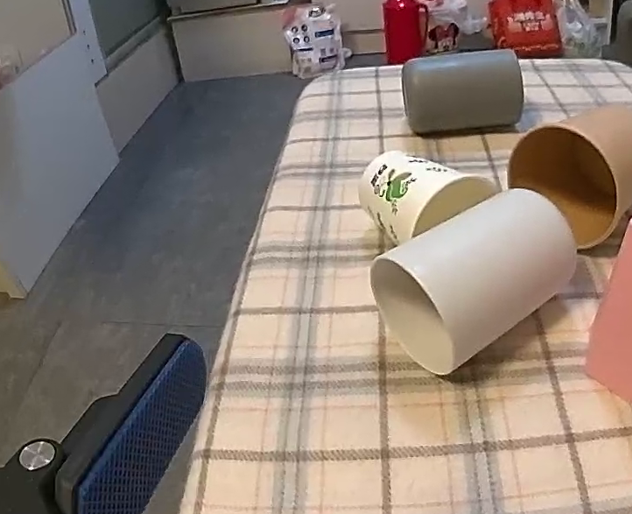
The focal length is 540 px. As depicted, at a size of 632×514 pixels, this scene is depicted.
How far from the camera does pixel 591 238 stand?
32.1 centimetres

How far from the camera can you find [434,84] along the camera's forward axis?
0.437 m

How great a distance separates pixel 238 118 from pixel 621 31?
4.010 feet

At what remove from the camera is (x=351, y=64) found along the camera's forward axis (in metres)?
1.963

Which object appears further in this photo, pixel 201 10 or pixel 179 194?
pixel 201 10

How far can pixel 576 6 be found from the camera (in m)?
1.587

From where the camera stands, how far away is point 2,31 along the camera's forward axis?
1.065 metres

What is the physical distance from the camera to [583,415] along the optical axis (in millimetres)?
248

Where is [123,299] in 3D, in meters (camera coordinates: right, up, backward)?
(-0.439, -0.102, -1.169)

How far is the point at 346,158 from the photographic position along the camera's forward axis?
468 millimetres

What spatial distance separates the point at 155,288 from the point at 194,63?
122.0 cm

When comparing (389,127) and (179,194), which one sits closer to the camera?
(389,127)

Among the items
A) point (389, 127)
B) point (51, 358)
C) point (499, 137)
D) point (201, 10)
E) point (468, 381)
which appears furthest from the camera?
point (201, 10)

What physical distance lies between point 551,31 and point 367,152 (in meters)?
1.598

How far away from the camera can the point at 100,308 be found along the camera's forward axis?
1158 millimetres

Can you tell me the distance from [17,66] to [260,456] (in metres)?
1.273

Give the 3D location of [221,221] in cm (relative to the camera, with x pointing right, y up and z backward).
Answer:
(-23.7, 8.3, -133.3)

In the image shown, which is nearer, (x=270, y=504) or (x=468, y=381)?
(x=270, y=504)

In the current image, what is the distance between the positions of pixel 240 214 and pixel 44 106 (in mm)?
620

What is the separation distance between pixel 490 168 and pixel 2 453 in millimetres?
1015

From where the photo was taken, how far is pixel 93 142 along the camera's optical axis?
1.513m

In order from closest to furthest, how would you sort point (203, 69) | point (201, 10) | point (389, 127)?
point (389, 127)
point (201, 10)
point (203, 69)

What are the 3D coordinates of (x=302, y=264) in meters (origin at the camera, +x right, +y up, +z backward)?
(-0.010, -0.006, -0.373)
